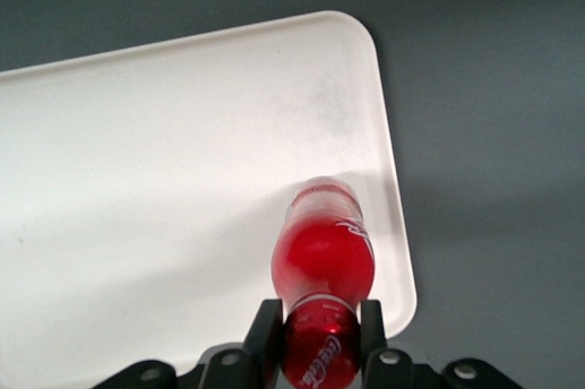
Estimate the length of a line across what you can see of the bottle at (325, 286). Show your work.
Real size ≈ 4.2 cm
Endpoints: (274, 286), (370, 286)
Size in pixels = 370 − 274 = 96 px
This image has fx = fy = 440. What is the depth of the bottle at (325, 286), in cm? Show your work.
Depth = focal length × real size ÷ size in pixels = 440 × 4.2 ÷ 96 = 19.2 cm
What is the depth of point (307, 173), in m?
0.351
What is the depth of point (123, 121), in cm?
33.8
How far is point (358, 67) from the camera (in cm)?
33.6
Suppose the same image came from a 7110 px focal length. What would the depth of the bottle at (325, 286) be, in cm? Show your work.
Depth = focal length × real size ÷ size in pixels = 7110 × 4.2 ÷ 96 = 311.1 cm
